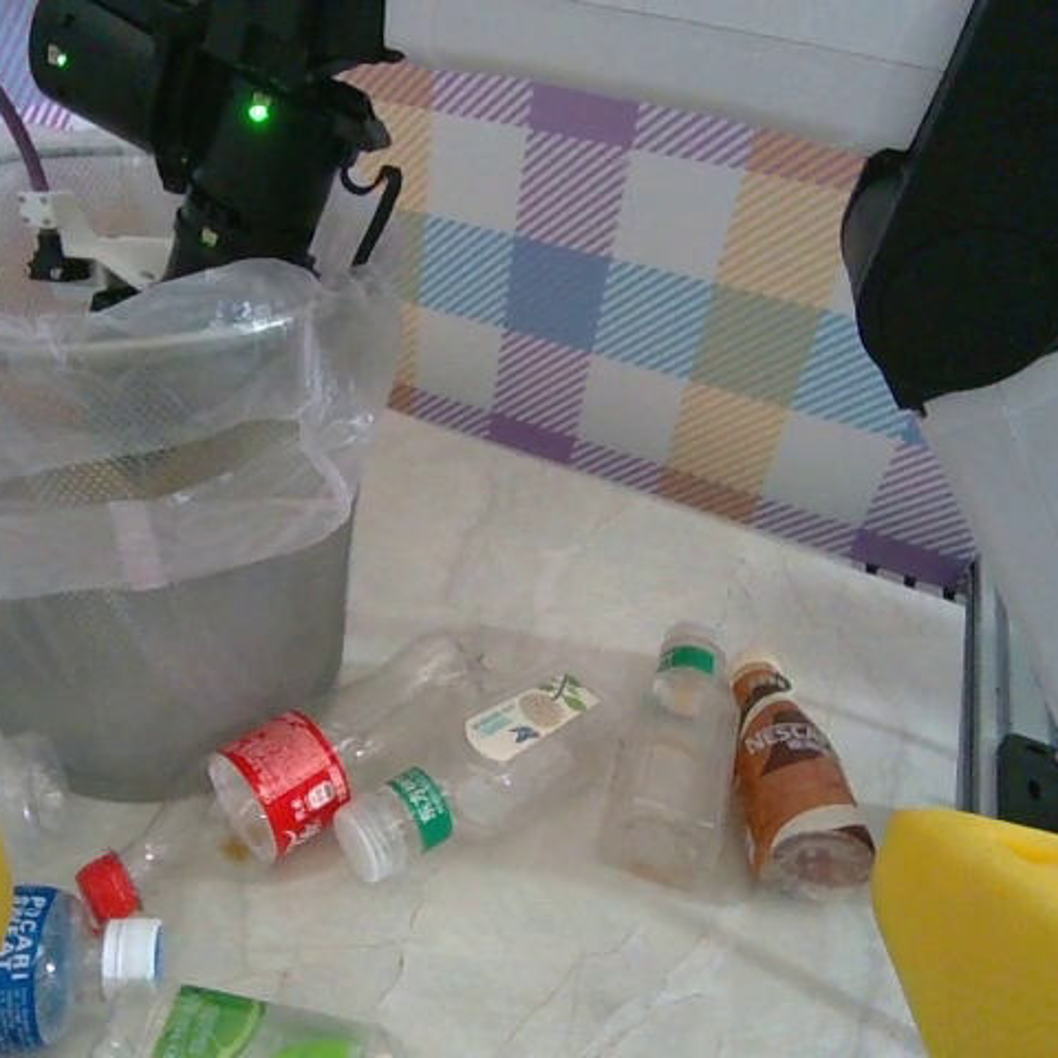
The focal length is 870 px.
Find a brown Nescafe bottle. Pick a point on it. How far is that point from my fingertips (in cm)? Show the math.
Where the fingertips would meet: at (440, 859), depth ≈ 9.3 cm
Brown Nescafe bottle: at (805, 827), depth ≈ 41.5 cm
Forward = object depth - fingertip depth = 41.5 - 9.3 = 32.2 cm
Right of the fingertips ≈ 17.9 cm
Down from the fingertips ≈ 10.8 cm
Distance = sqrt(forward^2 + right^2 + down^2) = sqrt(32.2^2 + 17.9^2 + 10.8^2) = 38.4 cm
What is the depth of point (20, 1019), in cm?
33.4
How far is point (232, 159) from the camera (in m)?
0.336
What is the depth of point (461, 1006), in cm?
39.4
